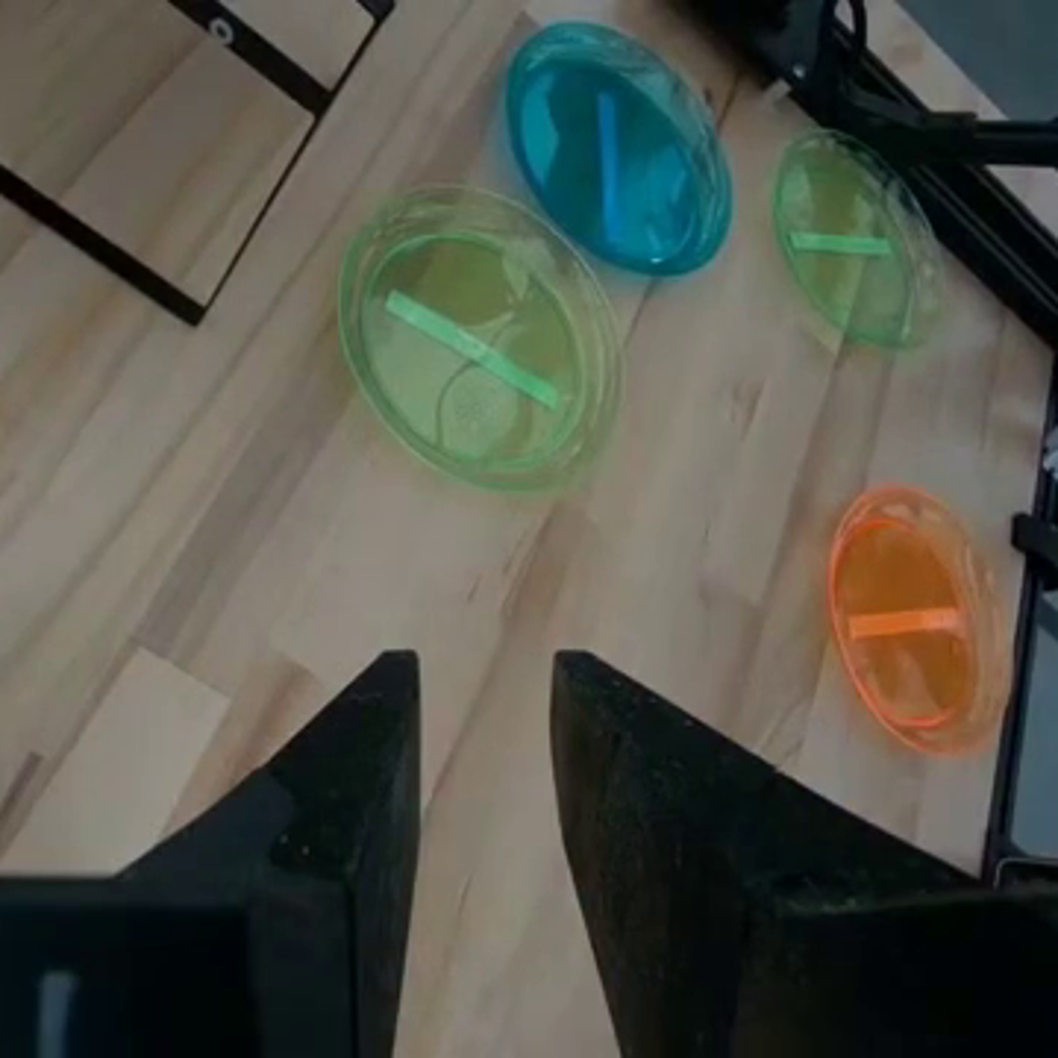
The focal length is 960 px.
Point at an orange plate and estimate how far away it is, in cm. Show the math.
Location: (915, 612)
Endpoints: (881, 489), (950, 751)
Size in the image = sqrt((950 - 881)^2 + (751 - 489)^2) = 271 px
Real size: about 15.6 cm
Distance = focal length * real size / size in the image = 960 * 15.6 / 271 = 55.3 cm
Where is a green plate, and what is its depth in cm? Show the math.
Location: (471, 298)
Endpoints: (368, 226), (595, 452)
Size in the image = sqrt((595 - 368)^2 + (452 - 226)^2) = 320 px
Real size: about 15.6 cm
Distance = focal length * real size / size in the image = 960 * 15.6 / 320 = 46.8 cm
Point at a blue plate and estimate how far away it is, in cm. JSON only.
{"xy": [606, 119], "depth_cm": 54.1}
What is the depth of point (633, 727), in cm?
8.3
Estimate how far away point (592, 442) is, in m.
0.481
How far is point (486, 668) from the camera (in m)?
0.422
